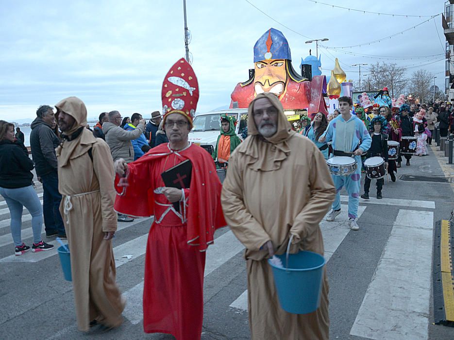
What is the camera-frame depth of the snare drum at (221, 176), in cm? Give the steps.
Edge pixels: (221, 168), (221, 182)
Physical size parallel to the image plane ~ 28.2 cm
Apparent size = 182 - 168 = 14 px
Focal length ~ 390 px
Depth = focal length * physical size / apparent size = 390 * 28.2 / 14 = 785.6 cm
